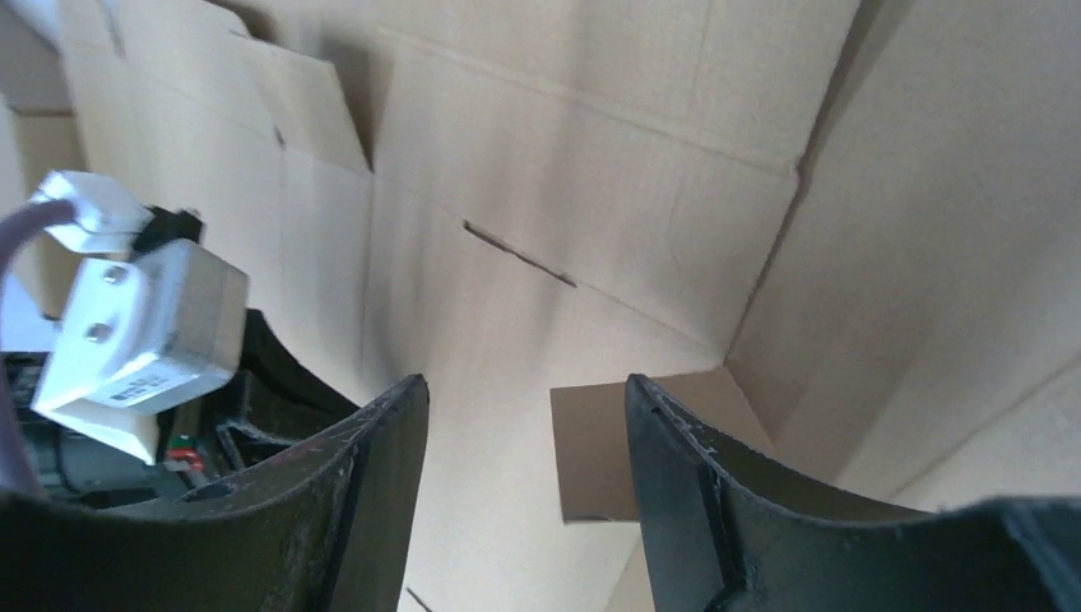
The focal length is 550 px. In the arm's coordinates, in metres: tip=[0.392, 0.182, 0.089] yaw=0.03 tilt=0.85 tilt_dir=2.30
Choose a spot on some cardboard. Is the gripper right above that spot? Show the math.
Cardboard: at (587, 407)
Where the gripper would land: (635, 329)
Offset right in the image ≈ 0.006 m (measured in the arm's xy plane; from this camera angle, the point appears left of the landing spot)
Offset up in the image ≈ -0.013 m
Image right, in the arm's axes = (cos(yaw), sin(yaw)) = (cos(0.03), sin(0.03)) = (1.000, 0.030)
Image up, in the arm's axes = (-sin(yaw), cos(yaw)) = (-0.030, 1.000)
Move = offset right × image right + offset up × image up = 0.006 × (1.000, 0.030) + (-0.013) × (-0.030, 1.000) = (0.006, -0.013) m
Target = tip + move = (0.392, 0.182) + (0.006, -0.013) = (0.398, 0.169) m
Length of the move = √(0.006² + (-0.013)²) = 0.014 m
Lined up (within 0.02 m)? 0.014 < 0.02, so yes
